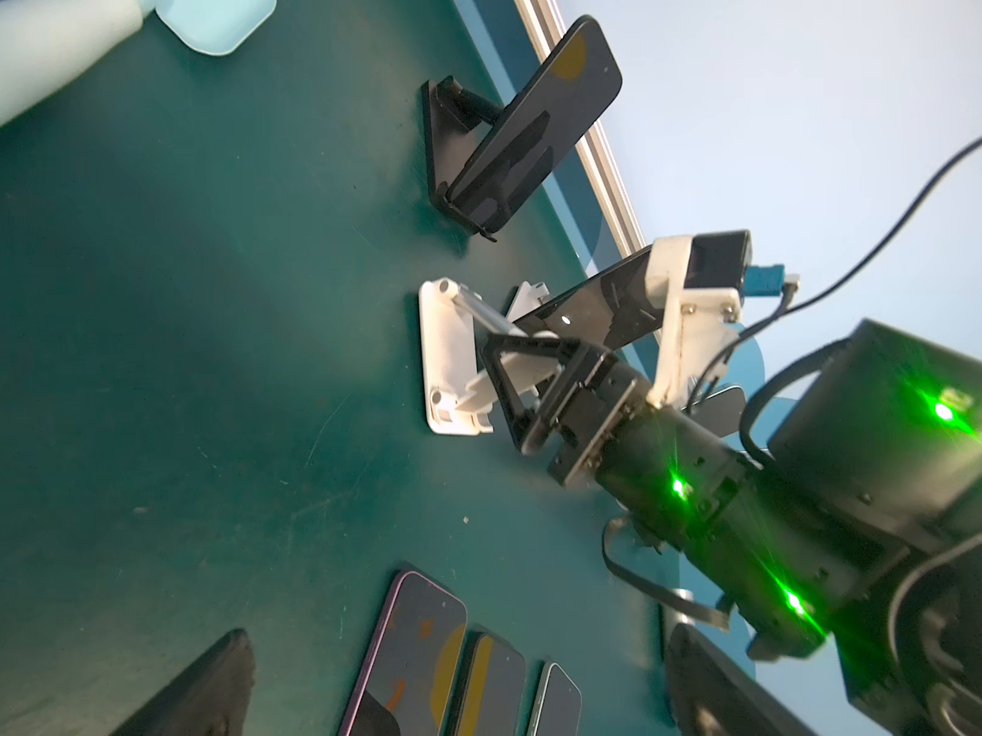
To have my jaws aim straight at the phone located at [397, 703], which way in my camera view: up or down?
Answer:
down
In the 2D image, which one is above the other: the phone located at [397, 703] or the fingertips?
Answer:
the fingertips
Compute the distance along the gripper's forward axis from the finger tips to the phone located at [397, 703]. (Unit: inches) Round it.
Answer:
3 in
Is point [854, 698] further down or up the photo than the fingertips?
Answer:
down
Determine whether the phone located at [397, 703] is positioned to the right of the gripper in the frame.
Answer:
no
